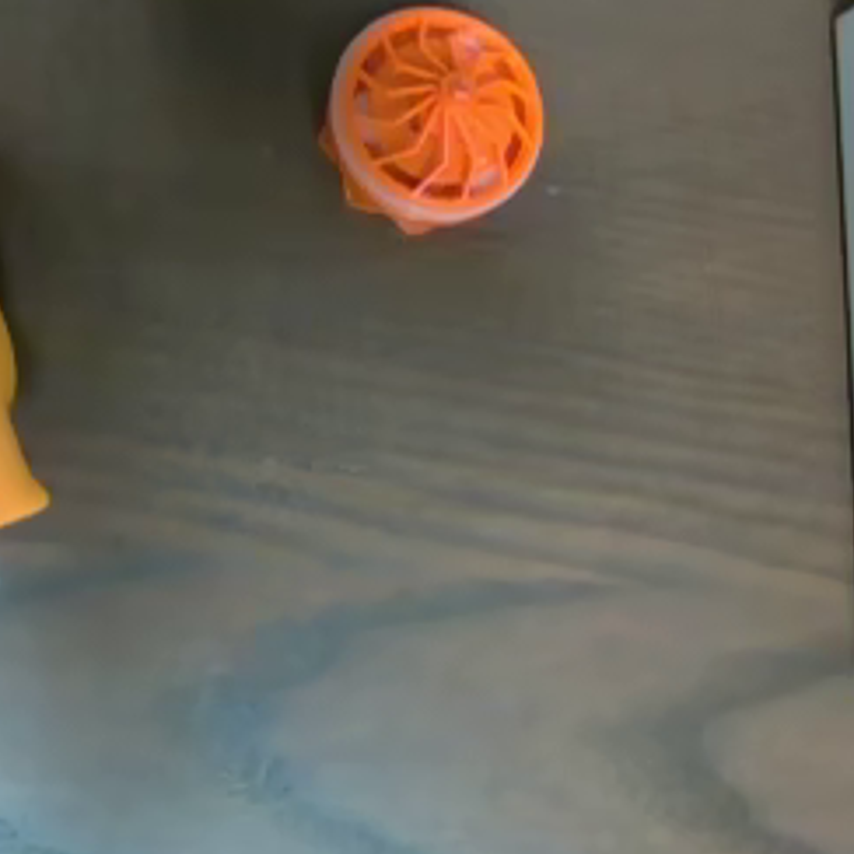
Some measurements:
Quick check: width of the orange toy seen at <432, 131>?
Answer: My estimate is 5.2 centimeters.
